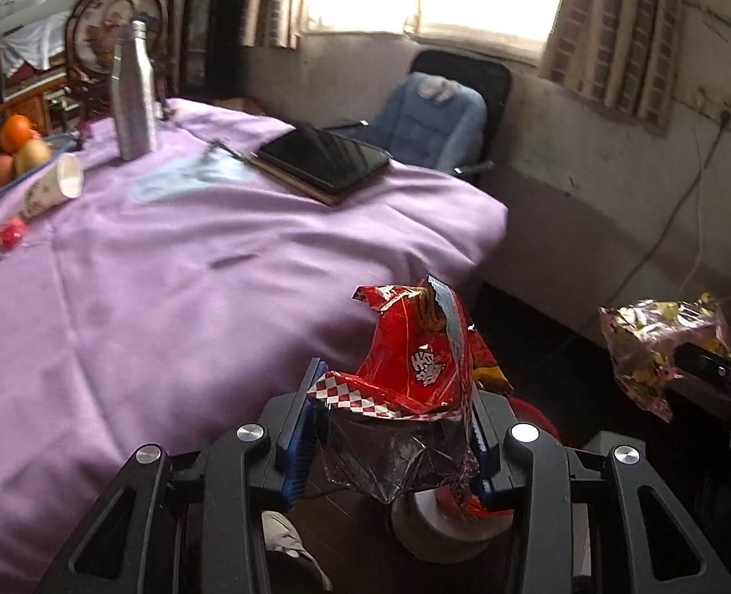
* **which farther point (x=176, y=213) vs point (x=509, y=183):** point (x=509, y=183)
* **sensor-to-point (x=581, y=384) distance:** 43.8 inches
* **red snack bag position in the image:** (x=416, y=364)
